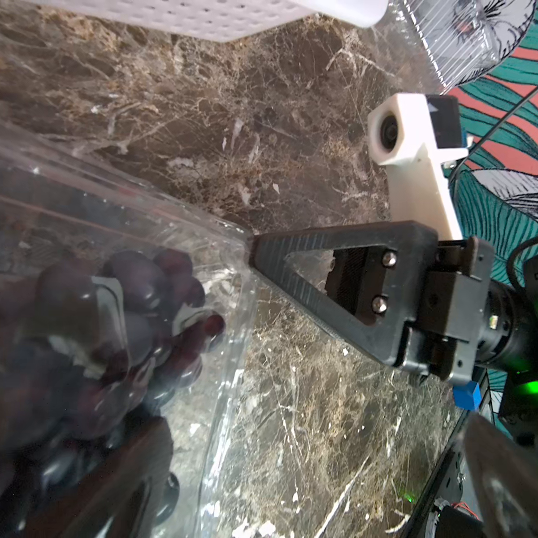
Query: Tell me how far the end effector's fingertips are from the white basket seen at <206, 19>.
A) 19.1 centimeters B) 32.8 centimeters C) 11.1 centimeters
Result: A
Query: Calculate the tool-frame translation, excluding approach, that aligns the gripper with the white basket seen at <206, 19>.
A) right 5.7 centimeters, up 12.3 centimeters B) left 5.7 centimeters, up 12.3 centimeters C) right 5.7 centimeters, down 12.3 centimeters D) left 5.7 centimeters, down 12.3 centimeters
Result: B
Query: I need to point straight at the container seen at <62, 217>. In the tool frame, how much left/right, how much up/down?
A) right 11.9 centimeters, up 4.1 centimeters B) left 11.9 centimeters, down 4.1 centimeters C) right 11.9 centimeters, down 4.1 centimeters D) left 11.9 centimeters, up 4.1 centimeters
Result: D
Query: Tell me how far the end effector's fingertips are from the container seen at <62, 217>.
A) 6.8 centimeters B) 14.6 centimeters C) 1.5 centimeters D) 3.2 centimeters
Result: B
